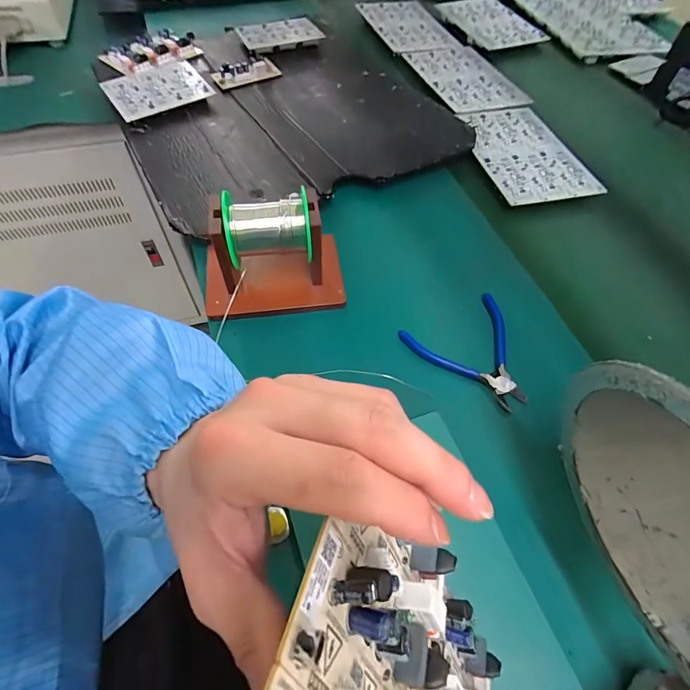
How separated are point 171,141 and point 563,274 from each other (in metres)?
0.538

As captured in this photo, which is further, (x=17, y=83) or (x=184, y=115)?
(x=17, y=83)

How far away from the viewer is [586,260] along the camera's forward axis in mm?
473

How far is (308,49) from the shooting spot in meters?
0.660

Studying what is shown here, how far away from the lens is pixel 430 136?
524 mm

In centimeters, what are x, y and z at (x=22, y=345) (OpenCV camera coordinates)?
(-20.6, 0.0, 24.9)

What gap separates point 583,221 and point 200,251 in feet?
1.510

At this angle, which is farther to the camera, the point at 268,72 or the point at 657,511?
the point at 268,72

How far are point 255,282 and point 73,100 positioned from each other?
1.858 feet

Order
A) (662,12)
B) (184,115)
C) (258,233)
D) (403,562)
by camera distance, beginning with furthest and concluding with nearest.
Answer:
1. (662,12)
2. (184,115)
3. (258,233)
4. (403,562)

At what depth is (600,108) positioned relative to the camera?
0.642 m

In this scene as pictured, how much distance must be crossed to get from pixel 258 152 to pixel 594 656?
2.007ft

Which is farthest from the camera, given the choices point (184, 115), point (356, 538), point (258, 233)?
point (184, 115)

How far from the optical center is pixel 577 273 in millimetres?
467

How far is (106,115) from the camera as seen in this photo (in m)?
0.596

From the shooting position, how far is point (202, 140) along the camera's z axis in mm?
529

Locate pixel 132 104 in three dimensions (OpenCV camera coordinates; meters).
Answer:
(-0.302, -0.342, 0.554)

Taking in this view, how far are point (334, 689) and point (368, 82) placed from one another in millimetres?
730

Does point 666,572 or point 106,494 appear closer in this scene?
point 106,494

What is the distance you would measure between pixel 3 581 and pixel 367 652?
0.220 metres

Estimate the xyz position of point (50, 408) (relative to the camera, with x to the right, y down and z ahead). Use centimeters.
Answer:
(-13.9, 3.0, 18.4)

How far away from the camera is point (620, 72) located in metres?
0.682

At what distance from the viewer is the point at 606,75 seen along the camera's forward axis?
0.683 m
